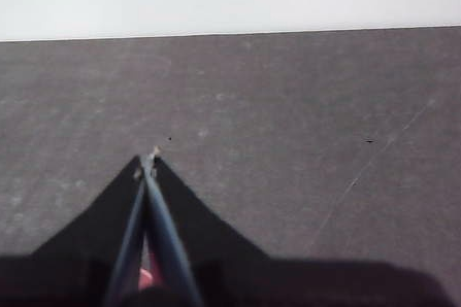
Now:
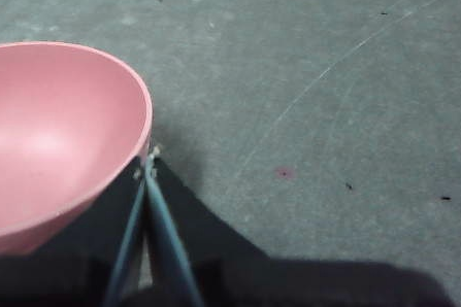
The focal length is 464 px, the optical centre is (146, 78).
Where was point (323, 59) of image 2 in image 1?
[322, 204]
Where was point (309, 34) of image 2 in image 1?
[307, 173]
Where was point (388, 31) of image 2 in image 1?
[375, 164]
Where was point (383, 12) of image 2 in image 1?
[369, 140]
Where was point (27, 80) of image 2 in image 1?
hidden
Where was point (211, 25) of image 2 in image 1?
[220, 167]
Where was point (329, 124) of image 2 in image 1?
hidden
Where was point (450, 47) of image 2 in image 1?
[430, 181]
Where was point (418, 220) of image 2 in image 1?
out of view
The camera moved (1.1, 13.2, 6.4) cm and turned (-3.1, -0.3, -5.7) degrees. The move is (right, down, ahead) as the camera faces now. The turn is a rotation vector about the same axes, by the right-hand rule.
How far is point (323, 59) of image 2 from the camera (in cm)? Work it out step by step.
In image 1: (322, 204)
Lens distortion: small
With the camera's turn undone = (322, 204) rotated by (3.1, 0.3, 5.7) degrees = (310, 194)
Parallax in y = 194 - 59 = 135 px
Pixels from centre = 194 - 78 = 116 px
Depth = (focal length · move down - pixels from centre · move ahead) / parallax = (464 · 13.2 - 116 · 6.4) / 135 = (6124.8 - 742.4) / 135 = 5382.4 / 135 = 39.9 cm
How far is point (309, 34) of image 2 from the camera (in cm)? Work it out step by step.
In image 1: (307, 173)
Lens distortion: small
With the camera's turn undone = (307, 173) rotated by (3.1, 0.3, 5.7) degrees = (299, 163)
Parallax in y = 163 - 34 = 129 px
Pixels from centre = 163 - 78 = 85 px
Depth = (focal length · move down - pixels from centre · move ahead) / parallax = (464 · 13.2 - 85 · 6.4) / 129 = (6124.8 - 544) / 129 = 5580.8 / 129 = 43.3 cm
